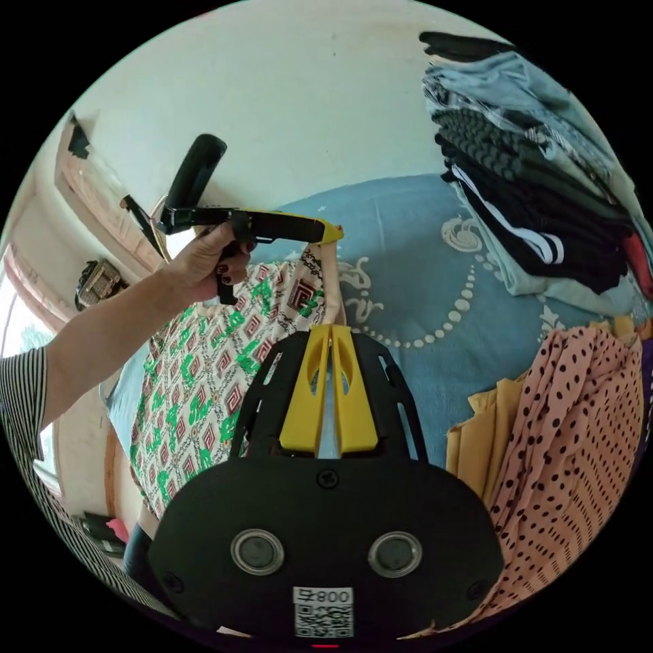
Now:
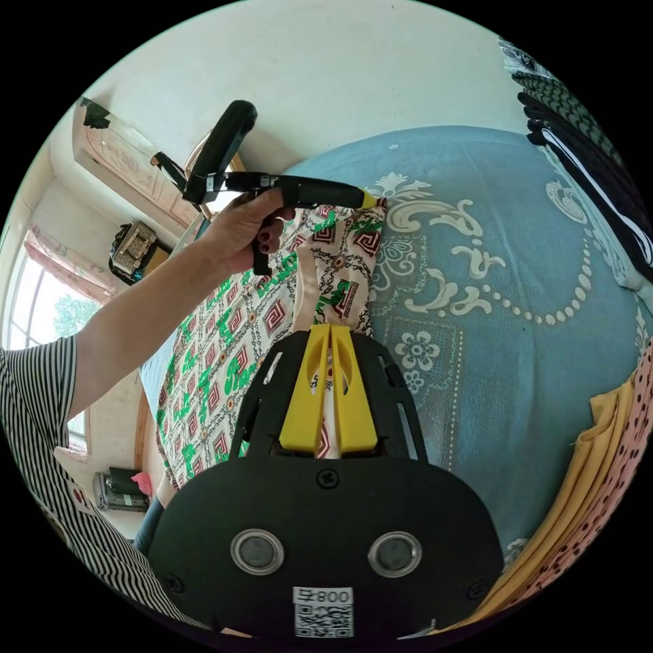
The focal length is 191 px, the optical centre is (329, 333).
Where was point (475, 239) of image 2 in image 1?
[364, 290]
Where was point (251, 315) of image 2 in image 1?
[207, 363]
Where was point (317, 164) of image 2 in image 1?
hidden
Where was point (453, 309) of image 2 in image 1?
hidden
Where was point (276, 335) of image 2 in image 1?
[225, 376]
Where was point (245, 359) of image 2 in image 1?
[204, 396]
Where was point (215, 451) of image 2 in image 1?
[185, 472]
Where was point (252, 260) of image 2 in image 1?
moved
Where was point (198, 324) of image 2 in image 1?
[164, 367]
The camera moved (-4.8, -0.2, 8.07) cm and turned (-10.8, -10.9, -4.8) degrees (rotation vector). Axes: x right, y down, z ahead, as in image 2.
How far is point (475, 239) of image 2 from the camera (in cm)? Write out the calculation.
Same point in image 1: (364, 290)
Lens distortion: too large to triangulate
Depth ≈ 14.7 cm
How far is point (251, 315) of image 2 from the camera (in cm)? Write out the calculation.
Same point in image 1: (207, 363)
Lens distortion: too large to triangulate
Depth ≈ 26.7 cm
